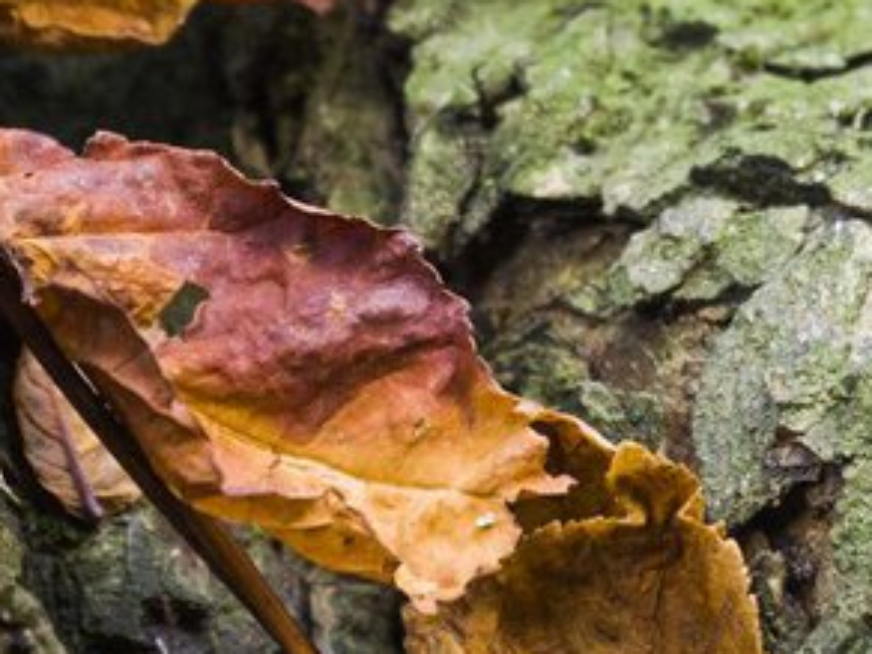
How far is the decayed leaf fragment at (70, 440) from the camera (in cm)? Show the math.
Edge pixels: (17, 360), (133, 504)
Actual span ≈ 2.6 cm
Apparent span = √((133 − 17)² + (504 − 360)²) = 185 px
Focal length ≈ 4120 px
Depth = focal length × actual span ÷ apparent span = 4120 × 2.6 ÷ 185 = 57.9 cm
